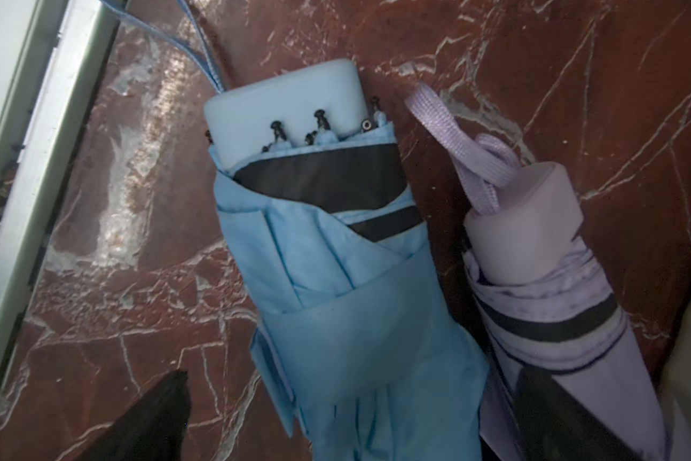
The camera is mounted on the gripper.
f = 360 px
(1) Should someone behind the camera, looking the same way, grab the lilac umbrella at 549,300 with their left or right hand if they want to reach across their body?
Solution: left
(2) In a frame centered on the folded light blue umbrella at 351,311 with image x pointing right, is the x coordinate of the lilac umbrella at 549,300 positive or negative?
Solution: positive
